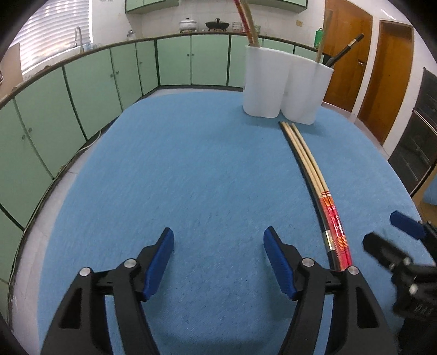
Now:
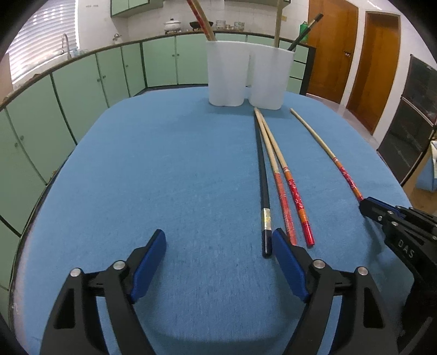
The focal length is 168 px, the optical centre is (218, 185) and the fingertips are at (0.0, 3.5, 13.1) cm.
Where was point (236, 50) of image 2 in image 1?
[278, 60]
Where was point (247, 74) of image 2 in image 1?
[285, 87]
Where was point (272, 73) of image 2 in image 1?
[311, 88]
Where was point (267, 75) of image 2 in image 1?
[305, 89]
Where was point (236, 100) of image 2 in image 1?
[272, 112]
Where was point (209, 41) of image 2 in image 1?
[249, 47]
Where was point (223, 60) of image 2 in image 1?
[263, 69]
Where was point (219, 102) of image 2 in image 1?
[255, 113]
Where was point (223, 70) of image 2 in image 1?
[263, 80]
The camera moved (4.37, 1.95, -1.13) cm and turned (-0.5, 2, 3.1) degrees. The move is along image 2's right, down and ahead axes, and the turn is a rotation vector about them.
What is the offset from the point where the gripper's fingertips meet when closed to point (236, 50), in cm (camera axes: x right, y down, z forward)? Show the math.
Match in image 1: (278, 60)
Lens distortion: too large to triangulate
Depth ≈ 19.4 cm
Right of the camera ≈ 2.8 cm
Down from the camera ≈ -20.7 cm
From the fingertips = (right, down, depth) - fingertips = (2.8, -20.7, 19.4) - (0.0, 3.5, 13.1) = (2.8, -24.2, 6.3) cm
Between the fingers? no
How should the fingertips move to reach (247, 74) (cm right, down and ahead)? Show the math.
Match in image 1: (285, 87)
Lens distortion: too large to triangulate
Depth ≈ 23.6 cm
Right of the camera ≈ 4.8 cm
Down from the camera ≈ -18.7 cm
From the fingertips = (right, down, depth) - fingertips = (4.8, -18.7, 23.6) - (0.0, 3.5, 13.1) = (4.8, -22.2, 10.5) cm
Between the fingers? no
